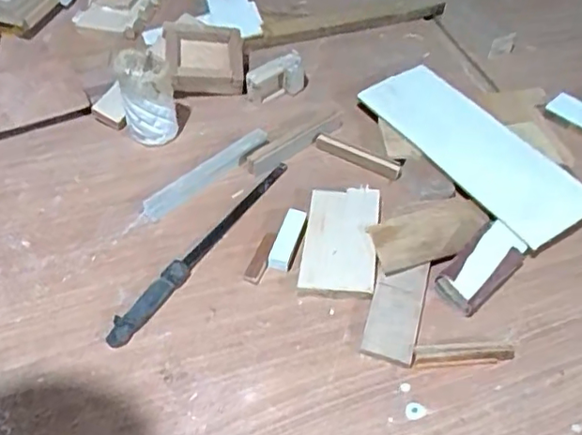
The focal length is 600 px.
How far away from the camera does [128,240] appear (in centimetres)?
67.9

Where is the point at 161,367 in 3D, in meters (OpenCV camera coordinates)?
(-0.126, 0.147, 0.588)

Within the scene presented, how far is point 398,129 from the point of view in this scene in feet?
2.684

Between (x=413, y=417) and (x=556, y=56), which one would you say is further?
(x=556, y=56)

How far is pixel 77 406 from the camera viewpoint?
56.2 centimetres

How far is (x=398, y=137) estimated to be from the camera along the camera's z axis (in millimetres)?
772

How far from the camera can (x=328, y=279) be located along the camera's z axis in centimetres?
64.0

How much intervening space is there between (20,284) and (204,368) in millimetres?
233

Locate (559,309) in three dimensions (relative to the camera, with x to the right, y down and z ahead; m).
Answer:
(0.285, 0.098, 0.635)

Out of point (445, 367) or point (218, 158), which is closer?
point (445, 367)

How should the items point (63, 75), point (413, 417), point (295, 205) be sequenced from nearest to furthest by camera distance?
point (413, 417) < point (295, 205) < point (63, 75)

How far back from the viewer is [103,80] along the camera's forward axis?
84.4 cm

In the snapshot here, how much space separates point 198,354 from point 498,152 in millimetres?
456

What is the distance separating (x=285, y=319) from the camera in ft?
2.031

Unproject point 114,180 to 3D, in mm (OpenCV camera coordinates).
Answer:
(-223, -47, 755)

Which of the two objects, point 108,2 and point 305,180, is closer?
point 305,180

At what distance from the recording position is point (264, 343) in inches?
23.89

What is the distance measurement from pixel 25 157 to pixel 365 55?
52.2 cm

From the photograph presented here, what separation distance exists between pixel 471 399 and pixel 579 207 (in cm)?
31.2

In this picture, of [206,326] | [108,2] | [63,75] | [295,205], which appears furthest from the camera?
[108,2]

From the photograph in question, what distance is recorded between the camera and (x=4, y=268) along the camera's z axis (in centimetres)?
66.2

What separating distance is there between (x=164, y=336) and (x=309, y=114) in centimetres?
38.5

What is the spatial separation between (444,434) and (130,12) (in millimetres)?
816
